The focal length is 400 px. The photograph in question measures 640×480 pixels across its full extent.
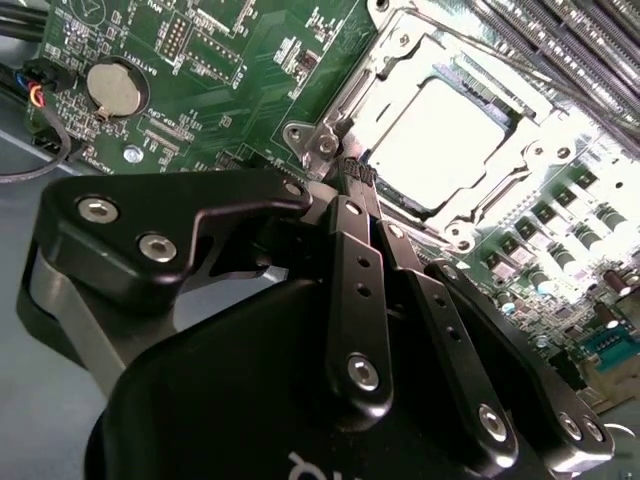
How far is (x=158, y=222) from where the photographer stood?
0.078 meters

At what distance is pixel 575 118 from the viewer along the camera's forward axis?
151 mm

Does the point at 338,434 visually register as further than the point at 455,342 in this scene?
No

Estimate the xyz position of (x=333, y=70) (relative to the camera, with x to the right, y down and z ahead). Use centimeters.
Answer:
(0.6, -6.2, 14.6)

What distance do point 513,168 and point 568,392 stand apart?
0.095 m

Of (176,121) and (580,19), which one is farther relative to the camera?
(176,121)

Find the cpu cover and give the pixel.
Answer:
(525, 164)

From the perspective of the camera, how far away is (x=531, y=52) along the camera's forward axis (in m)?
0.138

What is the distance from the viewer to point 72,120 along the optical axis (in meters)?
0.161

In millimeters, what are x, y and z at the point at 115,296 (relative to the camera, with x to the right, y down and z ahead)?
(-36, 10, 71)

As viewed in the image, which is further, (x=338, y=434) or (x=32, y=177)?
(x=32, y=177)

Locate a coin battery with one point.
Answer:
[116,89]

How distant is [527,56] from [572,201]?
0.210 ft

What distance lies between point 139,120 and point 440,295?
0.439 feet

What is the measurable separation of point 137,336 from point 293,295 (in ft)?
0.106

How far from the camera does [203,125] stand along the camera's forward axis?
0.524 feet

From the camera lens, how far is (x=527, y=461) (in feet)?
0.247

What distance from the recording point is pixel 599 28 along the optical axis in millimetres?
133

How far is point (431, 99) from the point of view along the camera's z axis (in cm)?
14.3
